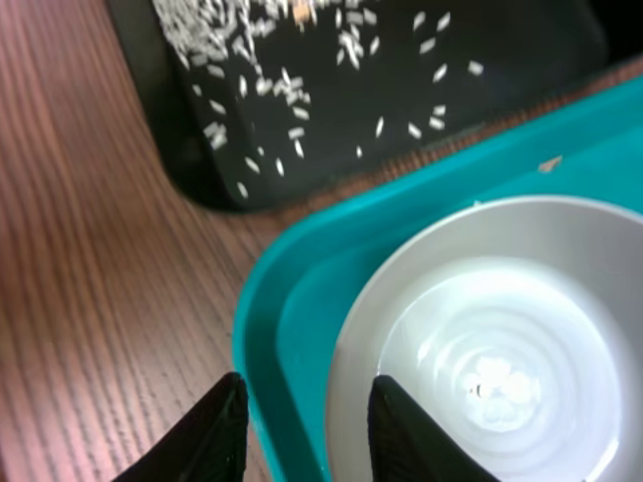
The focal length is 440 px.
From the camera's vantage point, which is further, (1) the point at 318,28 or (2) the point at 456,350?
(1) the point at 318,28

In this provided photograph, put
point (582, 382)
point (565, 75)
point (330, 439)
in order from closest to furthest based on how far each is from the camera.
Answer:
point (330, 439) → point (582, 382) → point (565, 75)

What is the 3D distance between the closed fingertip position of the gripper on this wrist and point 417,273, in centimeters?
6.7

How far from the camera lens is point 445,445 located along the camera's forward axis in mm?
64

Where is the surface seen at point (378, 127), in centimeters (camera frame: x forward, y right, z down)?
(17.7, 2.3, -4.6)

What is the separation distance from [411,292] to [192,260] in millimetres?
87

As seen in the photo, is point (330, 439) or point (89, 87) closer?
point (330, 439)

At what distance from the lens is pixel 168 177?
0.180 metres

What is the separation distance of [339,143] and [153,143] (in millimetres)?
79

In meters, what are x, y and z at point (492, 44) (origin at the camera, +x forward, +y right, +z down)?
(0.180, 0.070, -0.081)

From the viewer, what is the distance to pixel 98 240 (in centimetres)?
17.8

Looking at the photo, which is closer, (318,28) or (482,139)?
(482,139)

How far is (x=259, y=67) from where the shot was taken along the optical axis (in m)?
0.182

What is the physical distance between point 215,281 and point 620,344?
0.148m

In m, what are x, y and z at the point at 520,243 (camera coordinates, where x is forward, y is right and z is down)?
(0.143, 0.065, 0.001)

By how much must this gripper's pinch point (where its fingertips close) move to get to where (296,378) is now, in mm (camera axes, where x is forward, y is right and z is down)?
(69, -6, 17)

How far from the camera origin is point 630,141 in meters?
0.172

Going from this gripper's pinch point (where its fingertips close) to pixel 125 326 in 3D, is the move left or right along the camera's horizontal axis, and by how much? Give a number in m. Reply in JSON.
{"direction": "left", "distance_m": 0.076}

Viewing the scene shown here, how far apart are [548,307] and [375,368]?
0.067 metres

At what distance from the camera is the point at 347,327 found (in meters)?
0.121

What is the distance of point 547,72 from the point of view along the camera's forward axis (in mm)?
177

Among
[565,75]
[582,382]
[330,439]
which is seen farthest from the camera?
[565,75]

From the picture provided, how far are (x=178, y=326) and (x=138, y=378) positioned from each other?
0.085ft

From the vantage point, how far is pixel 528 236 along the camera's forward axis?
139mm

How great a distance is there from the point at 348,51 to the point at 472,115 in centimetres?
5.7

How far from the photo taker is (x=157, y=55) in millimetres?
185

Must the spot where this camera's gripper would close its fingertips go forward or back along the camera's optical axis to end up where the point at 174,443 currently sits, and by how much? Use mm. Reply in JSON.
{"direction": "back", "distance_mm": 32}
